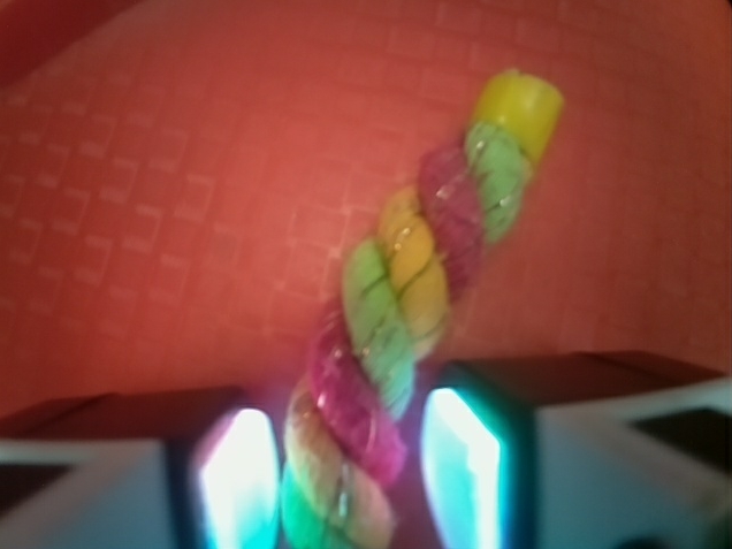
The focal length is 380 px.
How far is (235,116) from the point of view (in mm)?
68

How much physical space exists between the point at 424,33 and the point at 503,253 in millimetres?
44

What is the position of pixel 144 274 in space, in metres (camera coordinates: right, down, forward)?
(-0.040, 0.000, 0.066)

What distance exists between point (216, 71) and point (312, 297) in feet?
0.151

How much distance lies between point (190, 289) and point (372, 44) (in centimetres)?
5.6

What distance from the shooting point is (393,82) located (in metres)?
0.069

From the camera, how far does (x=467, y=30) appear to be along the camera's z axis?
71mm

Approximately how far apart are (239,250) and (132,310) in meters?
0.023

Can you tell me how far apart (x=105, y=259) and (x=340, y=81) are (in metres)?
0.054

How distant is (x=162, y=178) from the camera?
0.067 m

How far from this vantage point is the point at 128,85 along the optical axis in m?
0.068

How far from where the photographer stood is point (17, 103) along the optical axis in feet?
0.227

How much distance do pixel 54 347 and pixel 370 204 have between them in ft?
0.212

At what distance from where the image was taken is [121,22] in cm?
7.0

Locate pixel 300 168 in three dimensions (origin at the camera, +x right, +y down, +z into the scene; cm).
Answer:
(-1.1, -1.9, 6.7)

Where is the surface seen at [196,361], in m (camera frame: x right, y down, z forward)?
(-0.030, 0.015, 0.065)

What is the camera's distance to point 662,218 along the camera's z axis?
68mm

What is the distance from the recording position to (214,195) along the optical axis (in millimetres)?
66
